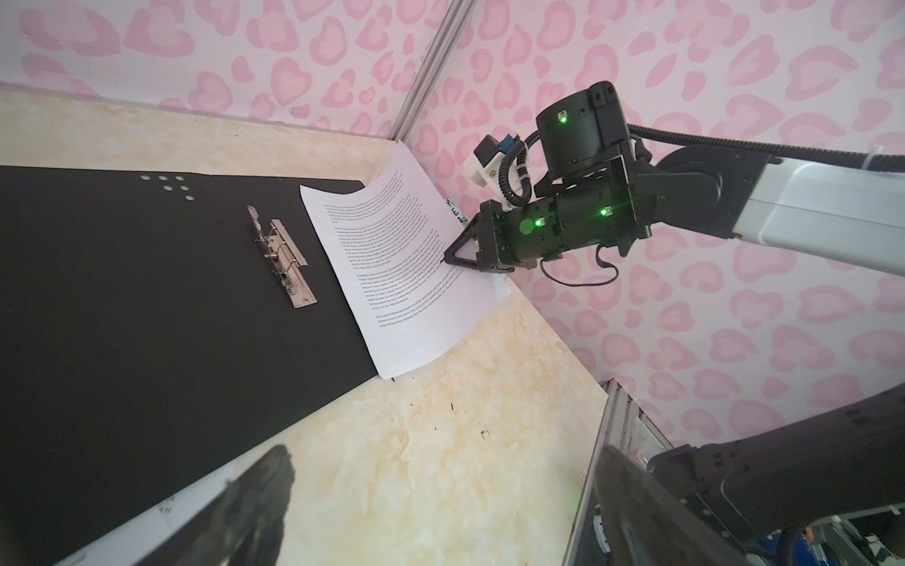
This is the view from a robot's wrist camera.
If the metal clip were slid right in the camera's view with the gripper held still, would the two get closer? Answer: yes
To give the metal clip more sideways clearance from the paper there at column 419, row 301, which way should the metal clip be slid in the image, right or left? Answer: left
